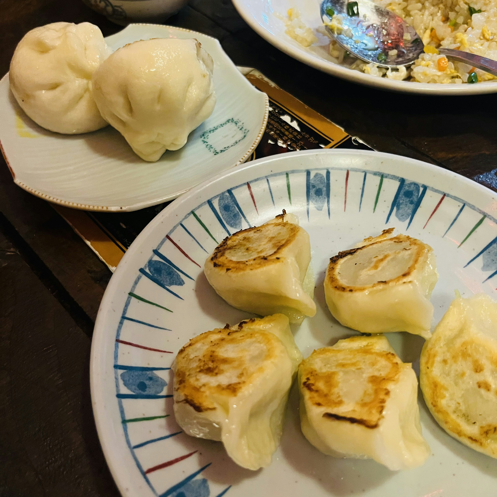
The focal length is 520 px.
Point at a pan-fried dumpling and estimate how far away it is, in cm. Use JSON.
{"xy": [238, 387], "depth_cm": 21.9}
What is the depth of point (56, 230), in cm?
32.4
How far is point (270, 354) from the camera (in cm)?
22.9
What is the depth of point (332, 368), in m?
0.237
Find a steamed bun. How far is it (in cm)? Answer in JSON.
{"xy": [155, 93], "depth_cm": 32.4}
